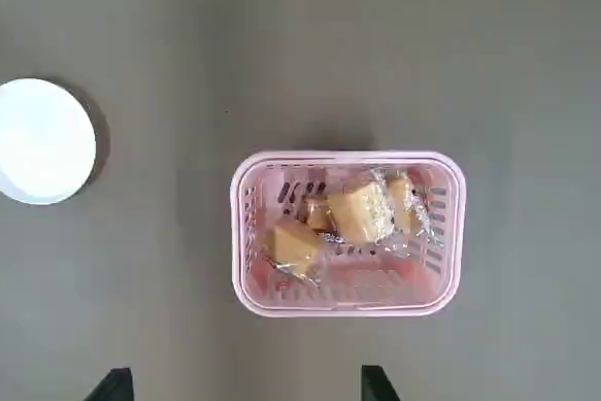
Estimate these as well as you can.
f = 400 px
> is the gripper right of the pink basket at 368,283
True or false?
false
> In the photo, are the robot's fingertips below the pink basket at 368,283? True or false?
true
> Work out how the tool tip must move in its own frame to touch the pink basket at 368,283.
14.6 cm right, then 7.2 cm down, then 41.6 cm forward
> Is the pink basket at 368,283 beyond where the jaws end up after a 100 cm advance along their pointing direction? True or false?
false
